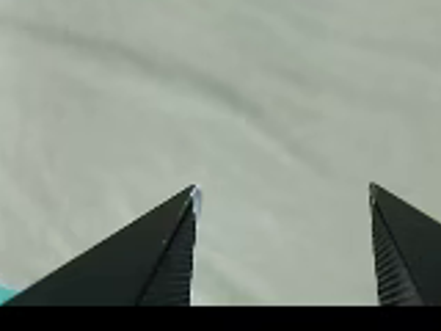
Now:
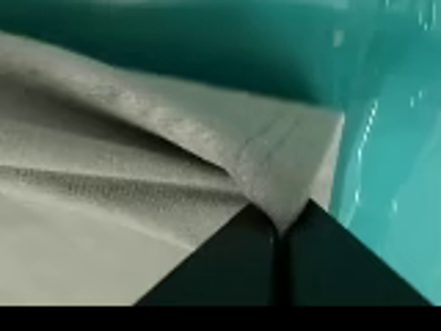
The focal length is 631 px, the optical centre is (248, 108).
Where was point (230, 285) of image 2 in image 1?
on the gripper
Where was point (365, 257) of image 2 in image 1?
on the gripper
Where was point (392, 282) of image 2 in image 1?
on the gripper
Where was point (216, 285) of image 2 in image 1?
on the gripper
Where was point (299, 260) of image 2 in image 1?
on the gripper
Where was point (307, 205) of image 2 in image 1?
on the gripper
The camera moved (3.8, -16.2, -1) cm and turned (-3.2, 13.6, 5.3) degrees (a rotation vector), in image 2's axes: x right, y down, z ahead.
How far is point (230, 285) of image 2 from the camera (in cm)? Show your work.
In image 1: it moves with the camera, so can't triangulate
Depth by eye ≈ 11.1 cm
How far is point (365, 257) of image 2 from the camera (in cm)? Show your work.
In image 1: it moves with the camera, so can't triangulate
Depth by eye ≈ 11.8 cm
